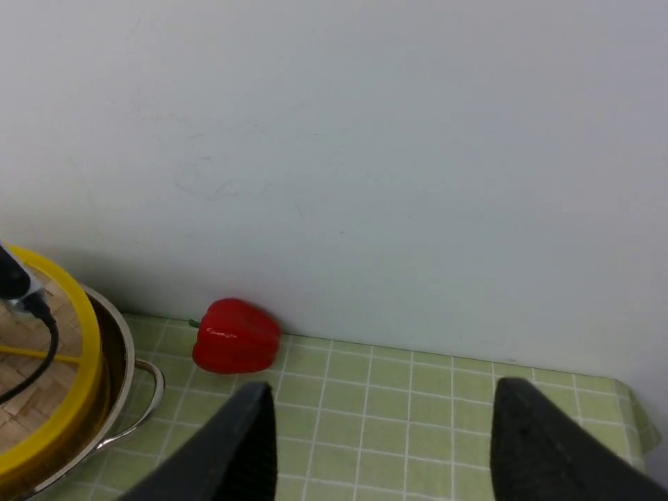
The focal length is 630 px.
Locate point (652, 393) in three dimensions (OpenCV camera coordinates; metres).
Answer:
(0.378, 0.170, 0.733)

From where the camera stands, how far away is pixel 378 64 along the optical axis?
499 millimetres

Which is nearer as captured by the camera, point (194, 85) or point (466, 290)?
point (194, 85)

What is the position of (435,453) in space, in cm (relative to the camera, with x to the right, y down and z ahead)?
(10.4, 20.7, 63.8)

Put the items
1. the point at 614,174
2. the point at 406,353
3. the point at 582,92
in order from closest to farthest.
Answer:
the point at 582,92
the point at 614,174
the point at 406,353

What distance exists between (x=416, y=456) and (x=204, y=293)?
0.291 m

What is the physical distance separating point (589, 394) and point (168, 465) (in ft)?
2.314

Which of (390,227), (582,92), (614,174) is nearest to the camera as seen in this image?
(582,92)

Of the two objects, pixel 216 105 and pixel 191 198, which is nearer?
pixel 216 105

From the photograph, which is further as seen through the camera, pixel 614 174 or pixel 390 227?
pixel 390 227

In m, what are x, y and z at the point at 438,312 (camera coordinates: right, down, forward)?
(0.115, 0.068, 0.685)

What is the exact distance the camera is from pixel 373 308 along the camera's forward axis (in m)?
0.696

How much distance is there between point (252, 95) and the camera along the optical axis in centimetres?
53.6

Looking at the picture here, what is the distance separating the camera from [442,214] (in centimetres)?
59.3

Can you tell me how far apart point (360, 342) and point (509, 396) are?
0.639 m

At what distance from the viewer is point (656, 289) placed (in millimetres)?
619

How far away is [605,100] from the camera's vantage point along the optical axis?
489 mm

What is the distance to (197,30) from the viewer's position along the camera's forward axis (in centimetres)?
50.5

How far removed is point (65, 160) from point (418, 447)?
44.6cm

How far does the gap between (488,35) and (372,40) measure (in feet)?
0.284

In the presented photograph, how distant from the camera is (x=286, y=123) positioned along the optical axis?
1.804 ft

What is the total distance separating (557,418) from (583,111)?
0.457 meters

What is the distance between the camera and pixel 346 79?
512 mm
